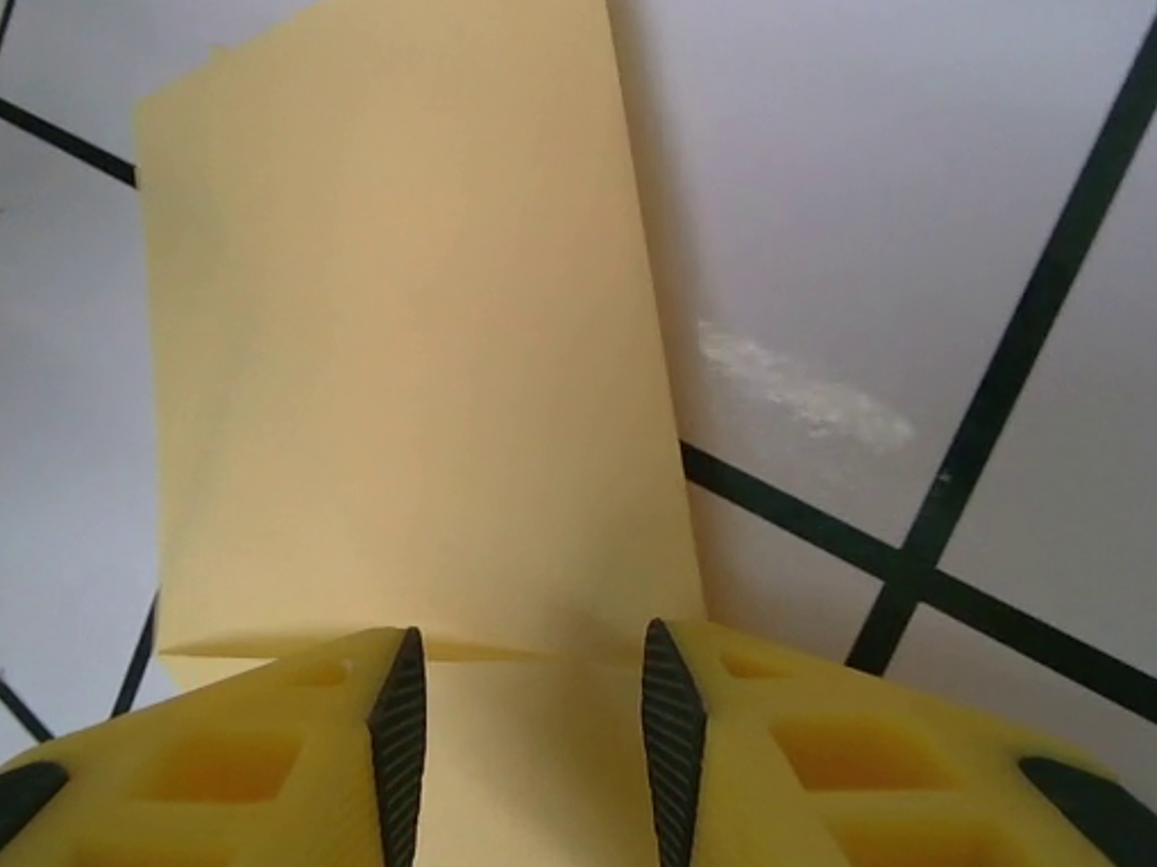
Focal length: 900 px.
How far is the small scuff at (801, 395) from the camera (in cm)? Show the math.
Physical size ≈ 2.6 cm
Edges: (699, 344), (902, 446)
Size in pixels = √((902 − 699)² + (446 − 344)²) = 227 px
Distance from the camera = focal length × physical size ÷ size in pixels = 900 × 2.6 ÷ 227 = 10.3 cm
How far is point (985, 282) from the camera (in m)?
0.095
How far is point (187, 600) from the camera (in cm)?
14.7
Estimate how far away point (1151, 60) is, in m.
0.090
